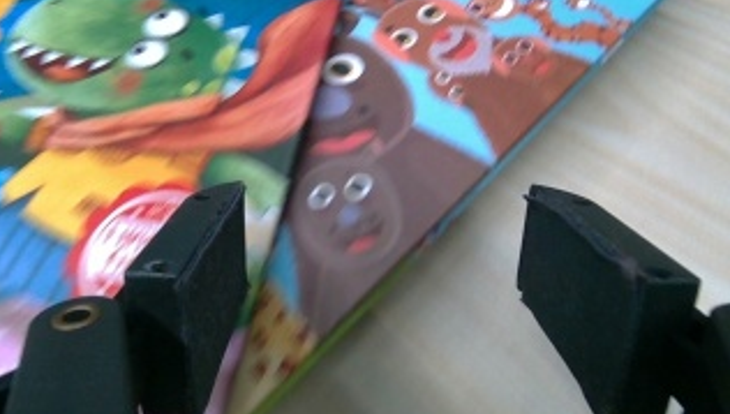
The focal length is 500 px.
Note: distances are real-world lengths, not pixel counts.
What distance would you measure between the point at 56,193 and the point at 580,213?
0.11 metres

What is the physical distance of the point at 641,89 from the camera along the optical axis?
0.607 feet

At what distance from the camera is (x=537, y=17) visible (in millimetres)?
158

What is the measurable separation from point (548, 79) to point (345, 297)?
0.285ft

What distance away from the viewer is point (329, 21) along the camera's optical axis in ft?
0.50

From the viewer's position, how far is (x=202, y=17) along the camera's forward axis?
0.15m

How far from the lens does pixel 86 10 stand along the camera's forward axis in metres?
0.15

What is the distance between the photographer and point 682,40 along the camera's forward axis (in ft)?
0.65

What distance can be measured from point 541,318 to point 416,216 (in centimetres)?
4.0

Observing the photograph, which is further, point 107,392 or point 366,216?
point 366,216

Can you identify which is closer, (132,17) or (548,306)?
(548,306)

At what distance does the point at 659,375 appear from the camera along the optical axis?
72 mm

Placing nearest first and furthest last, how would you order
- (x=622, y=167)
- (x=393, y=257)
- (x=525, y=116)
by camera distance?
(x=393, y=257), (x=525, y=116), (x=622, y=167)

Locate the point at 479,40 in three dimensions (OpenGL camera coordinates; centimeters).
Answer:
(3.5, 5.1, -15.3)

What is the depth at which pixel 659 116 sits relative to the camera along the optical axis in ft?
0.59

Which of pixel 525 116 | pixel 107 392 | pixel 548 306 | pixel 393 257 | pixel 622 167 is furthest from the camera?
pixel 622 167

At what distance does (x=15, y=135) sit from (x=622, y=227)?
0.420ft

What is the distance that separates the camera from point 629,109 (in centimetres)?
18.0

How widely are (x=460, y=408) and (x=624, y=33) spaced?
0.12 meters

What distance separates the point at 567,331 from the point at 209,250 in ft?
0.20

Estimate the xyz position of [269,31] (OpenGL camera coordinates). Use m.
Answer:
(-0.029, 0.053, -0.148)

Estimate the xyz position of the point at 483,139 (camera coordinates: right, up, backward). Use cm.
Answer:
(3.1, 1.8, -13.5)

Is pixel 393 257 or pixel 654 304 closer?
pixel 654 304
